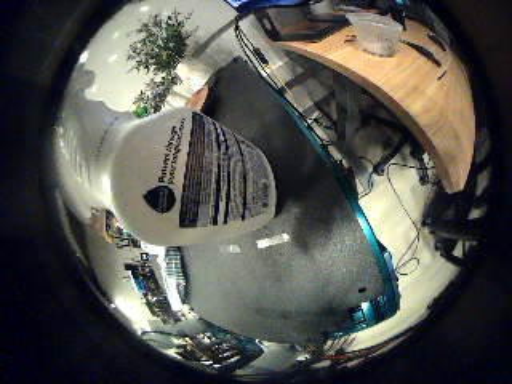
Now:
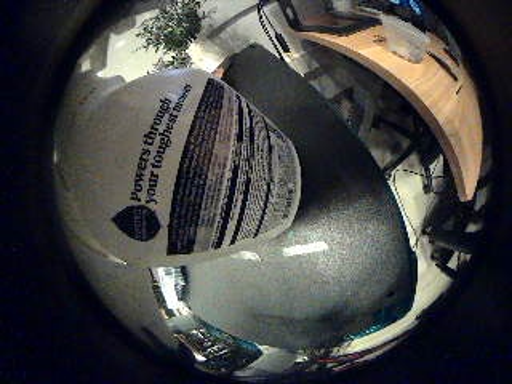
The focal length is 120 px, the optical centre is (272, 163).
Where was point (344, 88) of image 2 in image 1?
[332, 89]
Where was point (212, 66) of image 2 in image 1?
[199, 83]
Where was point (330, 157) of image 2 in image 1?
[294, 161]
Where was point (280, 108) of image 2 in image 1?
[256, 121]
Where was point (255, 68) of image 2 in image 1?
[237, 83]
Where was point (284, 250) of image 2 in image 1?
[262, 242]
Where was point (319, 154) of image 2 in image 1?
[285, 159]
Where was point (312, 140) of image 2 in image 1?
[280, 148]
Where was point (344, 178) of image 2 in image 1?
[306, 178]
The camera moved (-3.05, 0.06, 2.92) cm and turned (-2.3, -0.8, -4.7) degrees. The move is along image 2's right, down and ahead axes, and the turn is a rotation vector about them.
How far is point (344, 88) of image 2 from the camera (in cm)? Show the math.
Same point in image 1: (332, 89)
Lens distortion: too large to triangulate
Estimated depth: about 74.3 cm
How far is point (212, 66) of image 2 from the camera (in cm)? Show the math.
Same point in image 1: (199, 83)
Lens distortion: too large to triangulate
Estimated depth: about 29.7 cm
